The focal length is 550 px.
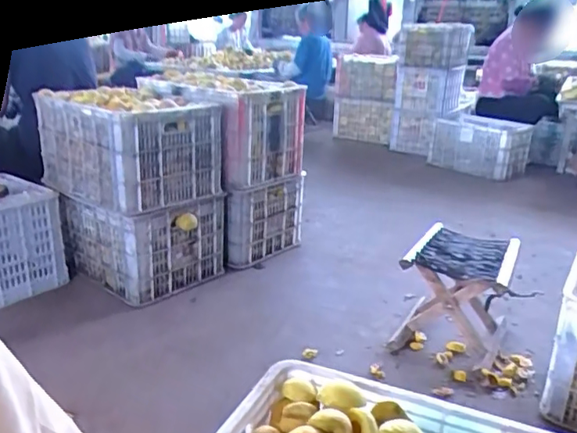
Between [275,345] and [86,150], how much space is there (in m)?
0.70

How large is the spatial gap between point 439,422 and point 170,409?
631 millimetres

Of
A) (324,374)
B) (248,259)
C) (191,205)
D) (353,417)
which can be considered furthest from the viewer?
(248,259)

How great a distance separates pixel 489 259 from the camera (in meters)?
1.34

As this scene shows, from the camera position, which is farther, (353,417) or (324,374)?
(324,374)

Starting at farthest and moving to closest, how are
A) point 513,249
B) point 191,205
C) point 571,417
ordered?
point 191,205 → point 513,249 → point 571,417

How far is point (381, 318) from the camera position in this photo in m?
1.49

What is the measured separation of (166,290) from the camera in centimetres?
152.8

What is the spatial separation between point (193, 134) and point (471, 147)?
1.80m

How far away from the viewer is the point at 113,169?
4.441 ft

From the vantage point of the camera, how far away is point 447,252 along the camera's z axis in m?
1.36

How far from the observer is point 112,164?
1347 mm

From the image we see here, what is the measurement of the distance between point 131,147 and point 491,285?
89.0 cm

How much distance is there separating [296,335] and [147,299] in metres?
0.42

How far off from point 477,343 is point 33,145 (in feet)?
5.02

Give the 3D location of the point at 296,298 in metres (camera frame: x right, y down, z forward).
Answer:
(0.023, 0.226, 1.514)

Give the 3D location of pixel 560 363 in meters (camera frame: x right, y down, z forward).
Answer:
(0.560, 0.302, 1.129)

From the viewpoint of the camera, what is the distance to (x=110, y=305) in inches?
60.33

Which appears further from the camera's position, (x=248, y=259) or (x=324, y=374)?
(x=248, y=259)

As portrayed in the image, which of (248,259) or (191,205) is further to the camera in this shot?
(248,259)

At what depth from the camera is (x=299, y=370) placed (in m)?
0.84

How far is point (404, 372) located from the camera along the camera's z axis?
1.29 m

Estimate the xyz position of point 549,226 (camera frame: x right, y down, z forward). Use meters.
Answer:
(1.207, 0.045, 2.539)
